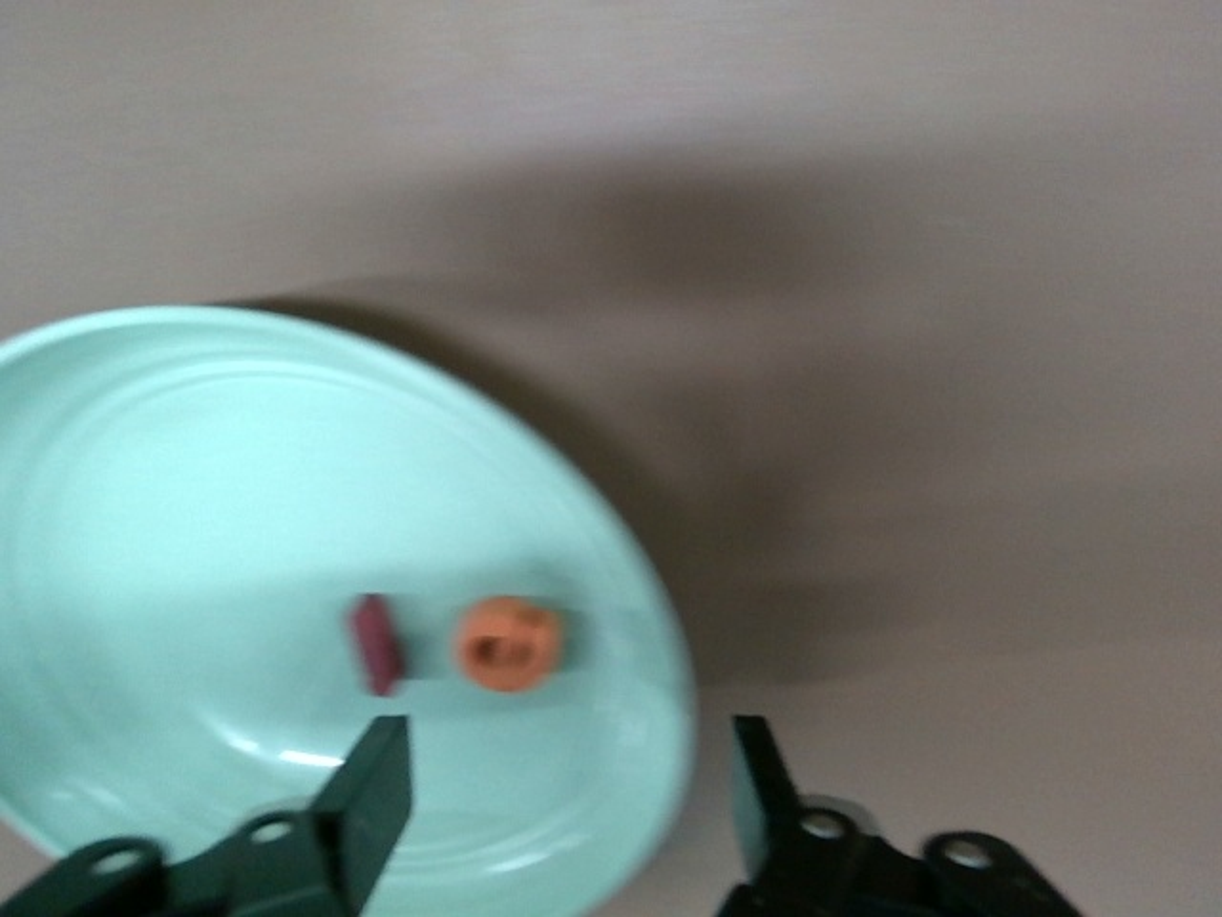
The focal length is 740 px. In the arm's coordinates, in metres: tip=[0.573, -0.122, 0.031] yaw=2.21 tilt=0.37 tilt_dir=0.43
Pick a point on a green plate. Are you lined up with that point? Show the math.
Green plate: at (191, 478)
Going straight down, the gripper lands at: (583, 671)
Offset right in the image ≈ -0.091 m
Offset up in the image ≈ 0.052 m
Image right, in the arm's axes = (cos(yaw), sin(yaw)) = (cos(2.21), sin(2.21)) = (-0.597, 0.803)
Image up, in the arm's axes = (-sin(yaw), cos(yaw)) = (-0.803, -0.597)
Move = offset right × image right + offset up × image up = -0.091 × (-0.597, 0.803) + 0.052 × (-0.803, -0.597) = (0.013, -0.104) m
Target = tip + move = (0.573, -0.122) + (0.013, -0.104) = (0.586, -0.226) m
Length of the move = √(0.013² + (-0.104)²) = 0.105 m
Lined up (within 0.02 m)? 0.105 ≥ 0.02, so no
